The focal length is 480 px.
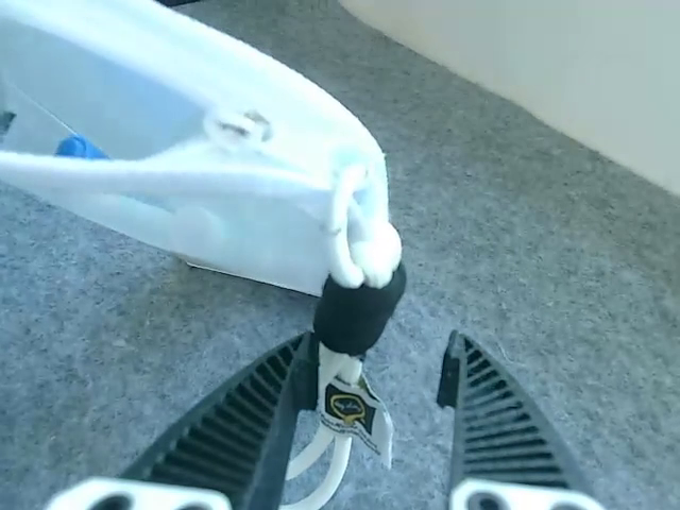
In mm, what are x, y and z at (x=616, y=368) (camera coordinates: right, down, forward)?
(150, 64, 274)

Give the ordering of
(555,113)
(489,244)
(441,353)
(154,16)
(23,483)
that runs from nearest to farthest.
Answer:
(154,16), (23,483), (441,353), (489,244), (555,113)

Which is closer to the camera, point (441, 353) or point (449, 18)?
point (441, 353)

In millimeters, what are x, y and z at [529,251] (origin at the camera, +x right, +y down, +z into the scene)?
(123, -3, 334)

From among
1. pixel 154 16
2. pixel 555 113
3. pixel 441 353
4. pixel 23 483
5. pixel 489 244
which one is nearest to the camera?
pixel 154 16

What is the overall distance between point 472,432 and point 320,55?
0.487 meters

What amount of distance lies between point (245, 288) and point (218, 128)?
19.9cm

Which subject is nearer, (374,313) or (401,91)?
(374,313)

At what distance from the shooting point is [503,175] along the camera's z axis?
0.391 m

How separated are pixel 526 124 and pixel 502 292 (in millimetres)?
214

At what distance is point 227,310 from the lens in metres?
0.275

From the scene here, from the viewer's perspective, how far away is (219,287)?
0.286 meters

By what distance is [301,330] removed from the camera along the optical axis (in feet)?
0.886

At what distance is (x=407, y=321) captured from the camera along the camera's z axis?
11.12 inches

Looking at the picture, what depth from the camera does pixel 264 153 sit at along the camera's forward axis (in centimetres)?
9.7

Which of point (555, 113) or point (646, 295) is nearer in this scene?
point (646, 295)

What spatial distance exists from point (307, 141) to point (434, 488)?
0.599ft

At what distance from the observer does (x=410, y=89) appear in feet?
1.556

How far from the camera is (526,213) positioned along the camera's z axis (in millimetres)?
362

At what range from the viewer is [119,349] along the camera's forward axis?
252 millimetres

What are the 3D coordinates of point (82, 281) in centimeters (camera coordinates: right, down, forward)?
(-15.8, 1.5, 28.0)

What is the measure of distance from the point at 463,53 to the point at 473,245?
26.6 cm

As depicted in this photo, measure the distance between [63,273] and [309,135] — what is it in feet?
0.814
